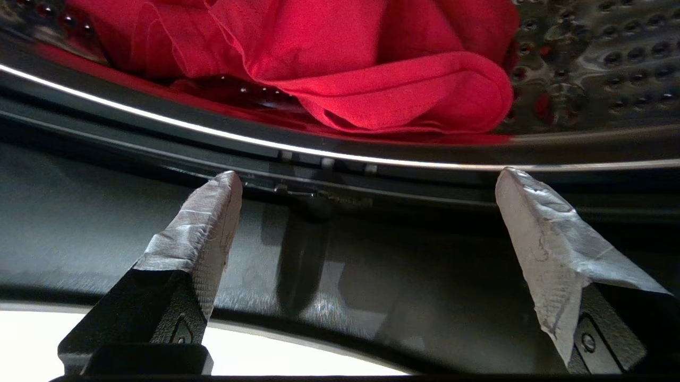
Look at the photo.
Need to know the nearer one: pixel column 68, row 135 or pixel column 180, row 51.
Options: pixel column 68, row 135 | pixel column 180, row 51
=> pixel column 68, row 135
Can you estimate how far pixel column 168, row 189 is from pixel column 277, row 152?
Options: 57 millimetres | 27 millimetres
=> 57 millimetres
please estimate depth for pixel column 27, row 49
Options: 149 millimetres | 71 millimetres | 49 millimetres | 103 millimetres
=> 149 millimetres
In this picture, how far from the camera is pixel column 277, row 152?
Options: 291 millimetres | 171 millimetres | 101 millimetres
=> 171 millimetres
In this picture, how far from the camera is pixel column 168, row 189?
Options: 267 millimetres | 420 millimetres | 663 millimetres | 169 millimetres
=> 169 millimetres
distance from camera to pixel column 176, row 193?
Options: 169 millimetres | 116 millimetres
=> 169 millimetres
